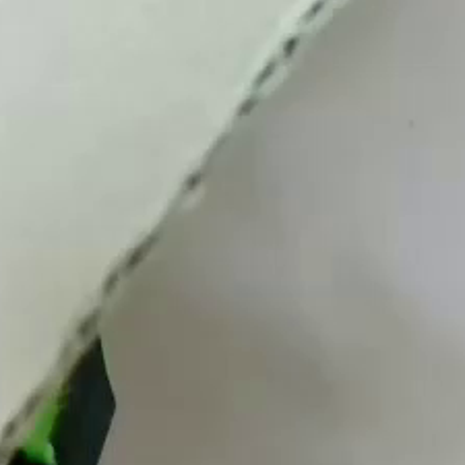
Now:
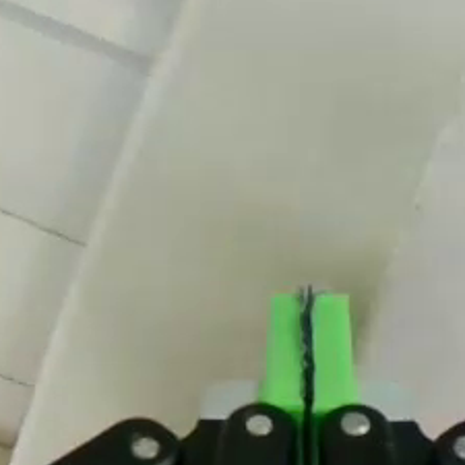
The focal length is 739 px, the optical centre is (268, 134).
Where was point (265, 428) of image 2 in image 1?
on the gripper
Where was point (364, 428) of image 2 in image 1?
on the gripper
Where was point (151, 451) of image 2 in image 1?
on the gripper
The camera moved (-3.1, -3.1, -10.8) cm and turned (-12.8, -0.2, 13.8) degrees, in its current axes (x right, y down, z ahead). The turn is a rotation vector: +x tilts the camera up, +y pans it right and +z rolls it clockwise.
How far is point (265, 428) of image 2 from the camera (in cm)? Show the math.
In image 1: it moves with the camera, so can't triangulate
Estimated depth ≈ 10.1 cm
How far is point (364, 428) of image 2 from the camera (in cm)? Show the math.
In image 1: it moves with the camera, so can't triangulate
Estimated depth ≈ 9.9 cm
